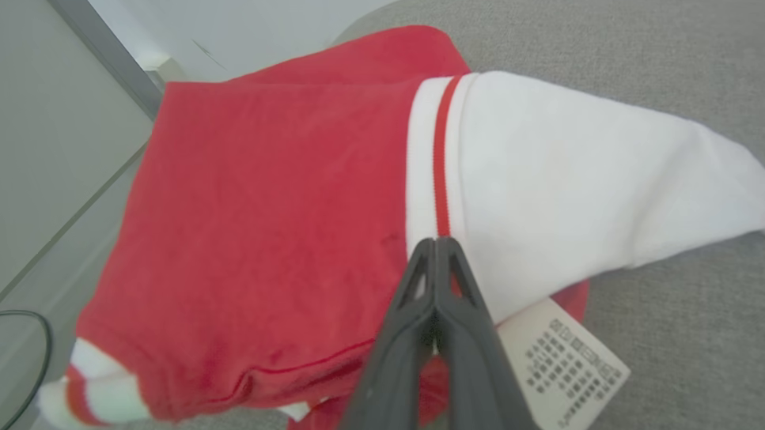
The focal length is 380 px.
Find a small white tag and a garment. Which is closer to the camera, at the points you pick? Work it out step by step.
Small white tag: pixel (573, 375), depth ≈ 9.7 cm
Garment: pixel (365, 149), depth ≈ 13.3 cm
Comparison: 9.7 < 13.3
Answer: small white tag
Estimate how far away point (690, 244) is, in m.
0.116
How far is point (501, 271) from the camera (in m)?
0.108
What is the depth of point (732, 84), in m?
0.175
